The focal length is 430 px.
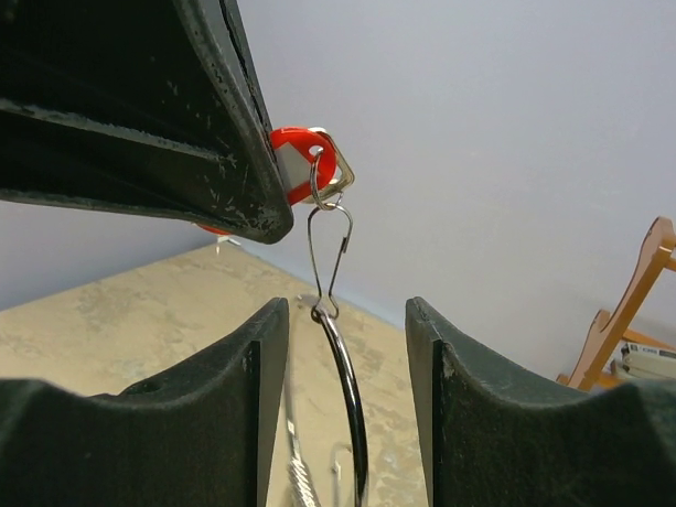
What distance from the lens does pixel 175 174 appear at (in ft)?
0.339

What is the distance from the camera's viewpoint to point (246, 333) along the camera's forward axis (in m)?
0.107

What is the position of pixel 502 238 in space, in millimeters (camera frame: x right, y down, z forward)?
(241, -22, 628)

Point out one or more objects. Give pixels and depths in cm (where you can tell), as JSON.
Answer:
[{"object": "keyring", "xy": [350, 398]}, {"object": "red key", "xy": [296, 155], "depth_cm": 11.3}, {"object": "thin wire clip", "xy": [328, 255]}]

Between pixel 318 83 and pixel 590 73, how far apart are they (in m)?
0.409

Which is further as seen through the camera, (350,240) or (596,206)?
(350,240)

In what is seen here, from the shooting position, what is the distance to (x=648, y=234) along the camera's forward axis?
0.432 m

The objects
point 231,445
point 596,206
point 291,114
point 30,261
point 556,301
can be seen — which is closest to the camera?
point 231,445

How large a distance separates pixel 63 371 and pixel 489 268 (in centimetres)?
58.4

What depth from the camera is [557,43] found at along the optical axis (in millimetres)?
531

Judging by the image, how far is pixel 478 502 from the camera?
7.1cm

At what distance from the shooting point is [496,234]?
63.0cm

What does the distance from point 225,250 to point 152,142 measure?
80.4 cm

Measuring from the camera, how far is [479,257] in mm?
654

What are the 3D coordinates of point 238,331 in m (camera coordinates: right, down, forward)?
(-0.025, 0.020, 0.110)

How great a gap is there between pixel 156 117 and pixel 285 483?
16.97 inches

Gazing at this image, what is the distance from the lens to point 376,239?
2.447 feet

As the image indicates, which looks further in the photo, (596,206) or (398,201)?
(398,201)
